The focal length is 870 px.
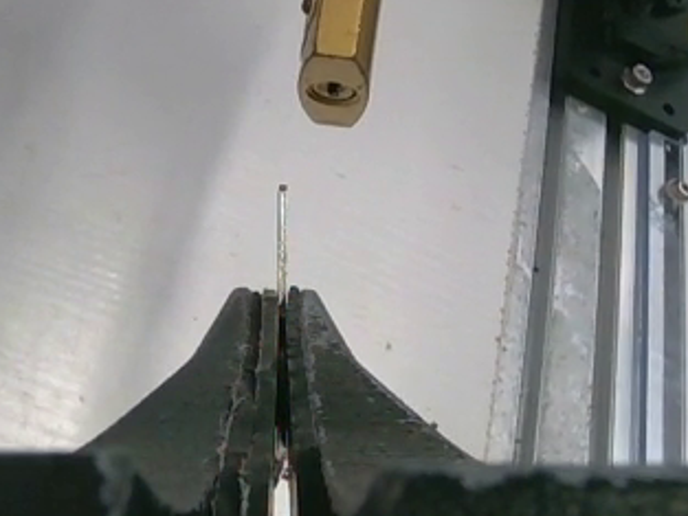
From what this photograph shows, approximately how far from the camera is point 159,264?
0.867 ft

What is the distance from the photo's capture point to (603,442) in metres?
0.312

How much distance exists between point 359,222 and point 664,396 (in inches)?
5.24

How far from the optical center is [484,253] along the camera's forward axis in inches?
12.62

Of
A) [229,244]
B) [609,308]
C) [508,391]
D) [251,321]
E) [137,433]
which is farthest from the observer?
[609,308]

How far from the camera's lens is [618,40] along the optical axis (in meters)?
0.394

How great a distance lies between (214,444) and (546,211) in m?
0.282

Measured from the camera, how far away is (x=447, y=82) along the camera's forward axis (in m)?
0.349

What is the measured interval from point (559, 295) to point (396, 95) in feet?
0.321

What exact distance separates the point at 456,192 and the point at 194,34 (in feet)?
0.371

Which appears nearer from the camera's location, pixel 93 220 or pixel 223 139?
pixel 93 220

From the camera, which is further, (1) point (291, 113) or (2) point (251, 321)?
(1) point (291, 113)

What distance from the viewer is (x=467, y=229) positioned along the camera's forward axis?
1.055 ft

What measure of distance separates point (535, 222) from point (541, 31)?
101 mm

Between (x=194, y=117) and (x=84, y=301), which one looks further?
(x=194, y=117)

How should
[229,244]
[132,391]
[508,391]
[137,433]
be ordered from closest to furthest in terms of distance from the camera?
[137,433] < [132,391] < [229,244] < [508,391]

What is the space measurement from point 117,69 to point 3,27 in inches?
1.56

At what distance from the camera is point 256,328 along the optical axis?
0.121 meters

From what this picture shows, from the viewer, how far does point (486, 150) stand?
0.343m

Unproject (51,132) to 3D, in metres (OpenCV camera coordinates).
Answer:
(-0.093, -0.040, 0.266)

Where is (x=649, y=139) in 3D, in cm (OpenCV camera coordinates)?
(13.5, -5.3, 39.1)

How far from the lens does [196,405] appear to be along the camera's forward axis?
0.304ft

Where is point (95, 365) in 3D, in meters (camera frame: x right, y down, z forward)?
(-0.071, 0.031, 0.243)
